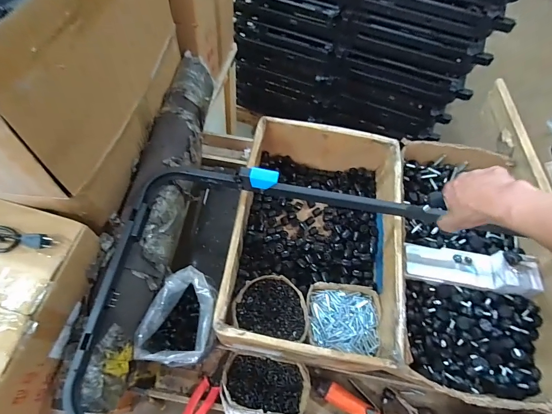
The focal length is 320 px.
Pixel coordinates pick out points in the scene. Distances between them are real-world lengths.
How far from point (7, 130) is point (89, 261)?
261 mm

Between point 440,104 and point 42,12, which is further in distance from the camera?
point 440,104

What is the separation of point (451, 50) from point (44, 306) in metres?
1.457

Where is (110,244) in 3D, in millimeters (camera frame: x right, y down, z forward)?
(-323, 73, 593)

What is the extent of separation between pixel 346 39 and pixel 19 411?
1486mm

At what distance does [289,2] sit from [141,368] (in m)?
1.392

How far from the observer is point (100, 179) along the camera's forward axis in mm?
601

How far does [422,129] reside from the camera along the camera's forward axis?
1.530 m

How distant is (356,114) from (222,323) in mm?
1300

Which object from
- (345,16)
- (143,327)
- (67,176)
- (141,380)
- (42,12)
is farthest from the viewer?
(345,16)

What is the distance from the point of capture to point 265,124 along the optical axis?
2.601 feet

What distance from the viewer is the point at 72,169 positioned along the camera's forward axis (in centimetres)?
52.4

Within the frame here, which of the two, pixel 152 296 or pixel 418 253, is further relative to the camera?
pixel 418 253

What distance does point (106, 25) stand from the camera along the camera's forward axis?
51.5cm

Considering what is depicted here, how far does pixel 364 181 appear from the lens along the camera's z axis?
885mm

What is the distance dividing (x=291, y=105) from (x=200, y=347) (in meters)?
1.450

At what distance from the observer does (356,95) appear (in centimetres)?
151.1

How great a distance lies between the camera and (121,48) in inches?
22.70

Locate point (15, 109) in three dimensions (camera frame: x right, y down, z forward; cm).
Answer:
(-33.3, -12.3, 39.3)

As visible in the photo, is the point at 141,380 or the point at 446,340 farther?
the point at 446,340

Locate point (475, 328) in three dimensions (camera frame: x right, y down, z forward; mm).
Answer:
(429, 266, 715)

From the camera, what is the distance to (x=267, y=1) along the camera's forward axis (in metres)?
1.389

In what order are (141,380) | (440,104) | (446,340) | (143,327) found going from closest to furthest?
(143,327) → (141,380) → (446,340) → (440,104)
